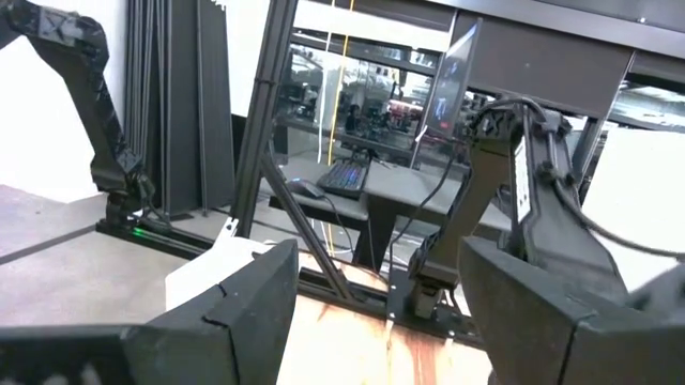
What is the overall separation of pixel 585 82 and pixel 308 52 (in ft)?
8.227

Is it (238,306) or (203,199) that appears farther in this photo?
(203,199)

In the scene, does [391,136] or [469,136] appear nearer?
[469,136]

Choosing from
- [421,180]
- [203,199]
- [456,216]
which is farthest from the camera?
[203,199]

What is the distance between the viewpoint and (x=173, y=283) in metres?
0.448

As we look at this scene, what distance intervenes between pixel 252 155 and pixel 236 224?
4.99 inches

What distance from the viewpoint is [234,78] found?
2884mm

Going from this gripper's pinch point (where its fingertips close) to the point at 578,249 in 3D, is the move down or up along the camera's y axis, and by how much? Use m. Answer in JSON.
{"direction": "down", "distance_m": 0.024}

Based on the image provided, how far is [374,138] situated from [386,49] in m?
0.838

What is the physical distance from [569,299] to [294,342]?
500mm

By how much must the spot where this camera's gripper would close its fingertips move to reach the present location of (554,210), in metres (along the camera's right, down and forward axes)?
(0.160, -0.004, 0.176)

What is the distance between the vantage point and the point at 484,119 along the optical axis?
1.366ft

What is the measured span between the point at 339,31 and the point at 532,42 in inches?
66.19

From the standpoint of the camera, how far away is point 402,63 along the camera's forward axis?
3.242 m

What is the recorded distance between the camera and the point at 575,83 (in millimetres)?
2892

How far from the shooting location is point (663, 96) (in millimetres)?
2854

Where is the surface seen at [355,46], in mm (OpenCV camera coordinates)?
(57, -1408, 3322)

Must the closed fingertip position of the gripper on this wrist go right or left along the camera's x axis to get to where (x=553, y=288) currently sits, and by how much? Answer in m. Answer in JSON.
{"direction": "right", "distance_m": 0.032}

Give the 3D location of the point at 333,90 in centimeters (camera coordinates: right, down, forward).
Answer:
(-16.6, -102.7, 347.2)

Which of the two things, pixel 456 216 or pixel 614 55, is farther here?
pixel 614 55

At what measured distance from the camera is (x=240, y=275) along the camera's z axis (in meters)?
0.077

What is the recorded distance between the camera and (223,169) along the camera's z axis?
2911mm

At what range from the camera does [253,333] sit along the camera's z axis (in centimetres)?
6.7

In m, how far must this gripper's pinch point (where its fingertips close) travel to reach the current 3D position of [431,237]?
0.486

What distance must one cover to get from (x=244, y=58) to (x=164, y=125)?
0.971m

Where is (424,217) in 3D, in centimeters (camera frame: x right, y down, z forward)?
(20.7, 6.9, 96.1)

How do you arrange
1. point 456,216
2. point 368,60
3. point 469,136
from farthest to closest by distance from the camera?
point 368,60 > point 456,216 > point 469,136
